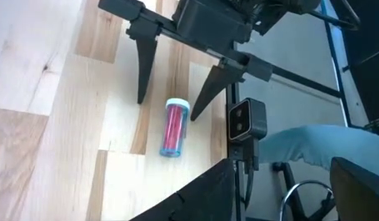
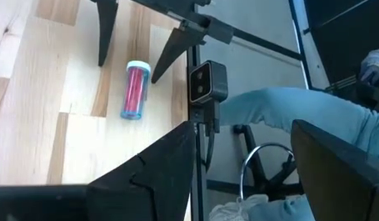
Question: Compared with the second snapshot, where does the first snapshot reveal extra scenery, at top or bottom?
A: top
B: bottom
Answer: A

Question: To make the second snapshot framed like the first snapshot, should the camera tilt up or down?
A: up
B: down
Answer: A

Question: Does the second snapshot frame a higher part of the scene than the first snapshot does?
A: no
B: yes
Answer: A

